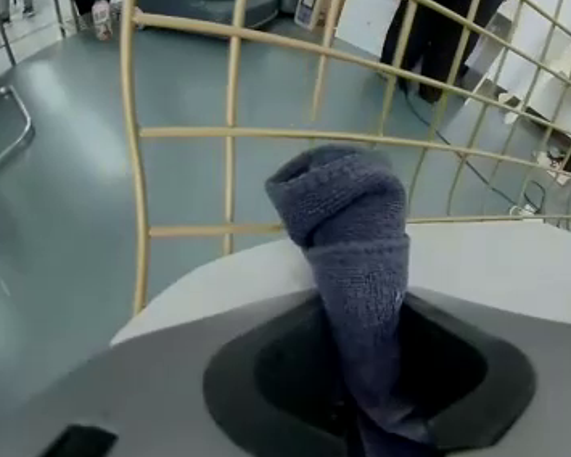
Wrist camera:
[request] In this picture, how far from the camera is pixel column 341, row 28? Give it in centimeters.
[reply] About 120.7 cm from the camera.
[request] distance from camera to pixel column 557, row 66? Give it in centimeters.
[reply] Around 65.0 cm.
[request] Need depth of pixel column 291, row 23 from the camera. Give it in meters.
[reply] 1.271 m or so.
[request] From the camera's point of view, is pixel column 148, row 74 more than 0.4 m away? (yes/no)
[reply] yes
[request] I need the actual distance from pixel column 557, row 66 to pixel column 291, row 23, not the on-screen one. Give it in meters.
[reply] Estimated: 1.819 m.
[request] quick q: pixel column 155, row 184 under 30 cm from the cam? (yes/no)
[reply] no
